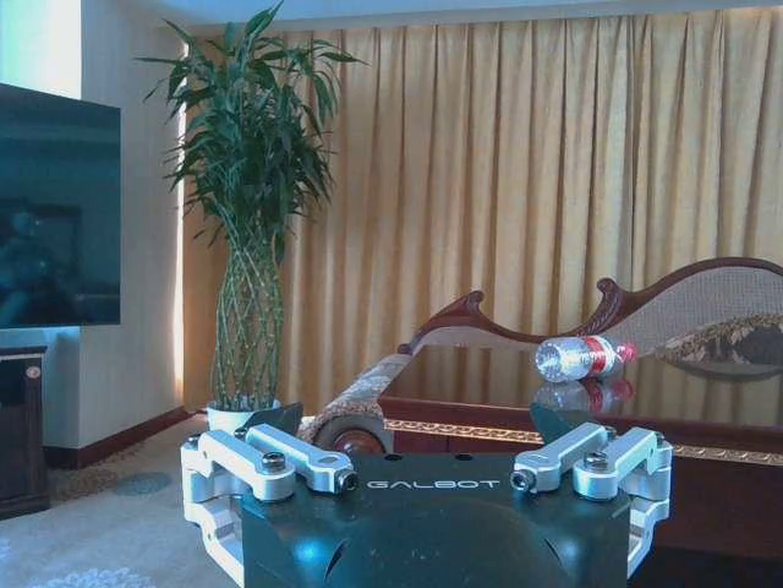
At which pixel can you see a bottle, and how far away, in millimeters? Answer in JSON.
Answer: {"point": [581, 358], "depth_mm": 699}
